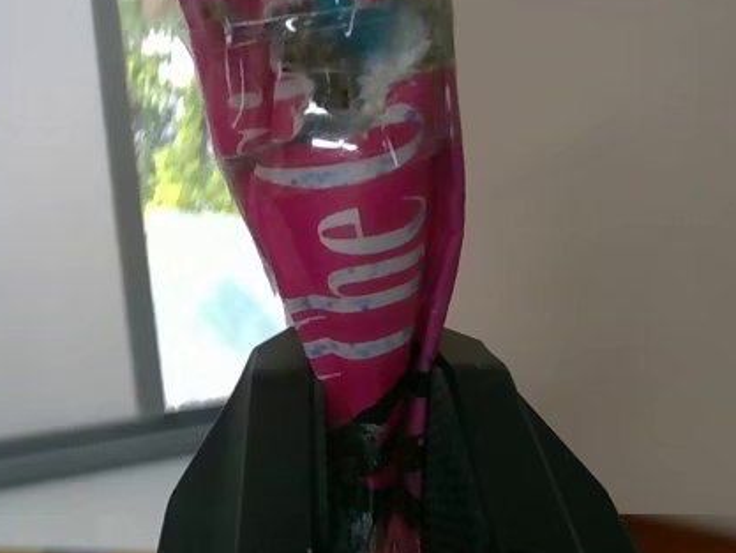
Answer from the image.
Q: Compute the depth of the spot at pixel (258, 348) in camera coordinates.
A: 80 millimeters.
Q: How far is the spot at pixel (260, 400) from me, looking through this camera?
A: 71 millimeters.
Q: Tell me the distance from the camera to the spot at pixel (323, 90).
A: 64 millimeters.
Q: How far are the spot at pixel (262, 152) and the spot at pixel (323, 90) from each other?
A: 8 millimeters.
